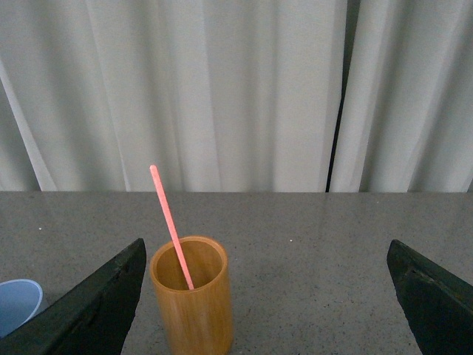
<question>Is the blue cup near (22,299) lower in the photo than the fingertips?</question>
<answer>Yes.</answer>
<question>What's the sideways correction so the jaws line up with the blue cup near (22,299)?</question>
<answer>Roughly 23.4 cm to the left for the blue cup near (22,299).</answer>
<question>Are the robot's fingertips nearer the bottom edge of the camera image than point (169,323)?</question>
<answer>No.</answer>
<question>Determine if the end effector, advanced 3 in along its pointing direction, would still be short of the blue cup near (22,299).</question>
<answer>yes</answer>
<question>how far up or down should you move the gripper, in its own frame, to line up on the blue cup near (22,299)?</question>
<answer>The up/down move of the end effector in its own frame that lines it up with the blue cup near (22,299) is 19.2 cm down.</answer>
